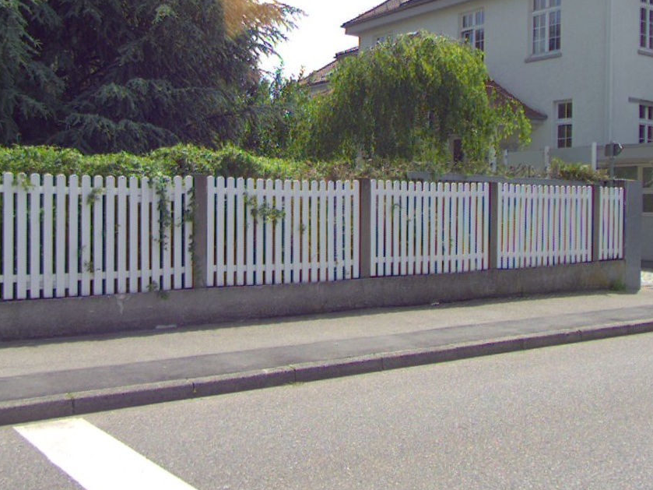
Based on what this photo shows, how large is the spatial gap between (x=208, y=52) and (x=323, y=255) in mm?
4552

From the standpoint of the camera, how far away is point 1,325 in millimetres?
7078

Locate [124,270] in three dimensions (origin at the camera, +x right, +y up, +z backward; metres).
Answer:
(-2.17, -0.27, -8.05)

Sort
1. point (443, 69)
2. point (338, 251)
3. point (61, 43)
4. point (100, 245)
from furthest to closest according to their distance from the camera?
1. point (61, 43)
2. point (443, 69)
3. point (338, 251)
4. point (100, 245)

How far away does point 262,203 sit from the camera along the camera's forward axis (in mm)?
9125

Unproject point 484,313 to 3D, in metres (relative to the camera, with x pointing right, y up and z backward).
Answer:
(1.83, -0.77, -9.56)

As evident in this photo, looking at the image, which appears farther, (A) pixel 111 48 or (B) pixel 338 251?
(A) pixel 111 48

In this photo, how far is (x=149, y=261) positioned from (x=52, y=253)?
43.9 inches

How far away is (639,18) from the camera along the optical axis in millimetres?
24798

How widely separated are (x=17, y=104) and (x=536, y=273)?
8.63m

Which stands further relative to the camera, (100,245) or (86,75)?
(86,75)

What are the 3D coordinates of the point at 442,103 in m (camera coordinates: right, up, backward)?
(1.87, 2.25, -12.95)

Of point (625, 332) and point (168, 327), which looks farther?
point (625, 332)

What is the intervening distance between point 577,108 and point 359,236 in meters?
16.2

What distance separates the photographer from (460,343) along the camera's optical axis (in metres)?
8.13

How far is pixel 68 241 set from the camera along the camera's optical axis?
7.63m

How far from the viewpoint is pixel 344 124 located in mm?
13379

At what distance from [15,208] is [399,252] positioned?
17.1 ft

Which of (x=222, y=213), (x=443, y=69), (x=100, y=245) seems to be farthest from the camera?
(x=443, y=69)

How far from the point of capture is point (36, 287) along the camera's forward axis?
7.63 meters

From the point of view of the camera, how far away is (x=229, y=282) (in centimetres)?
875

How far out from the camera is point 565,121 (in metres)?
28.7

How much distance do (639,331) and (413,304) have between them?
255cm
